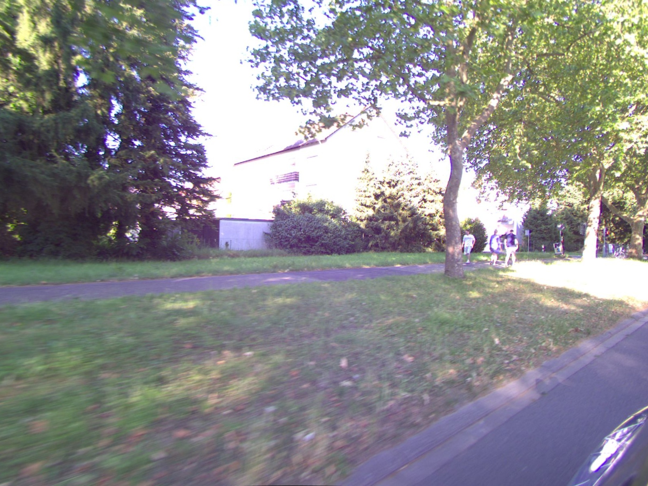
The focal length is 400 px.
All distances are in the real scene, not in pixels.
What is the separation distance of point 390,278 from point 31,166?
1247 centimetres

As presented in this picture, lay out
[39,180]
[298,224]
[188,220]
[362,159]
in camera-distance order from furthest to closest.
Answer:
[362,159] > [298,224] > [188,220] > [39,180]

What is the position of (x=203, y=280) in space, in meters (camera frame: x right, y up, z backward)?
(-3.04, -0.91, -9.92)

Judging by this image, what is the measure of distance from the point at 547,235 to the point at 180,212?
52.2 meters

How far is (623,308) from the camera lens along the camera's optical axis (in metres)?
8.82

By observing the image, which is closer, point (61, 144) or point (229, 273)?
point (229, 273)

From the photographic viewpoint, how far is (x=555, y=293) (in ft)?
33.7

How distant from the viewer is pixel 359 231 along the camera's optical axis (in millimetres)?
34116

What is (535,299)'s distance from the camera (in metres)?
9.21

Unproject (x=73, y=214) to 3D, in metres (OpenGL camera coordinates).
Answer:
(-11.28, 1.24, -17.31)

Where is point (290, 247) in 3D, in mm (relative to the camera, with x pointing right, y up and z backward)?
(-2293, -318, -27501)

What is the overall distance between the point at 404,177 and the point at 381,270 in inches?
954

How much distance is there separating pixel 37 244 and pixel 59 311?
13814 millimetres

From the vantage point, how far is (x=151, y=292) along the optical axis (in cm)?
773

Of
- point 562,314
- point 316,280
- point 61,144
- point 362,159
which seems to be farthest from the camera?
point 362,159

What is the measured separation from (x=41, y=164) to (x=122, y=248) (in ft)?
22.8

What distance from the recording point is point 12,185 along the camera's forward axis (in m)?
12.8

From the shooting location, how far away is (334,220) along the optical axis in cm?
2858

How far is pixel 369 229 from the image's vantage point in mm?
34231

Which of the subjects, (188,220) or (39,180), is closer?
(39,180)

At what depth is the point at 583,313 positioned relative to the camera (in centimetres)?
793

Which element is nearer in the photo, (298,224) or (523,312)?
(523,312)

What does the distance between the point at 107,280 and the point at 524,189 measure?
33.8 m
